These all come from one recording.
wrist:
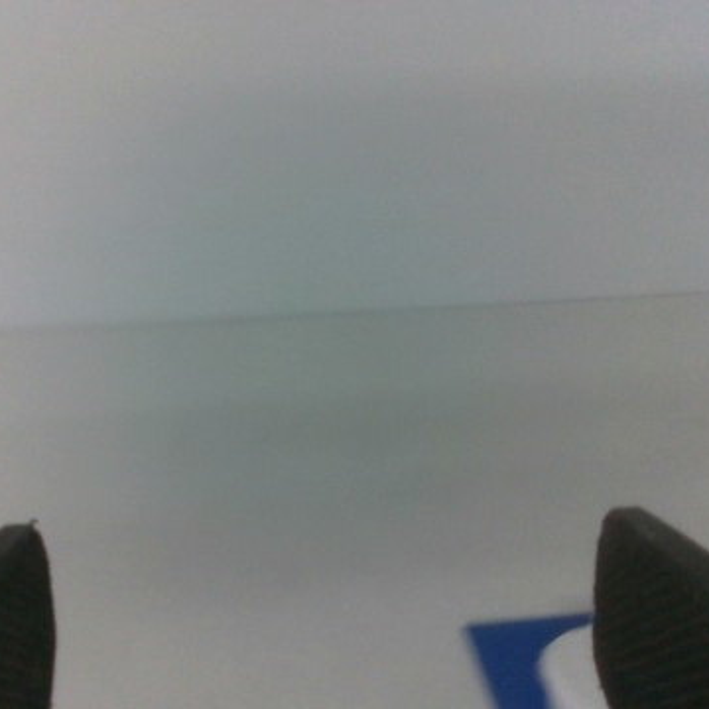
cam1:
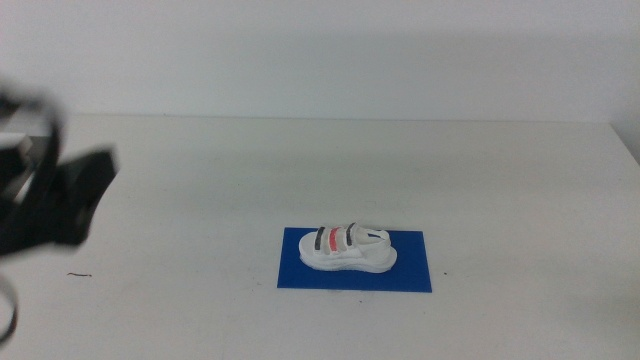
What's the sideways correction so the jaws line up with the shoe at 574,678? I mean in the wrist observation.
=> Right: 113 mm
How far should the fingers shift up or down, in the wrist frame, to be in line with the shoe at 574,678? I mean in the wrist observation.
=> Down: 195 mm
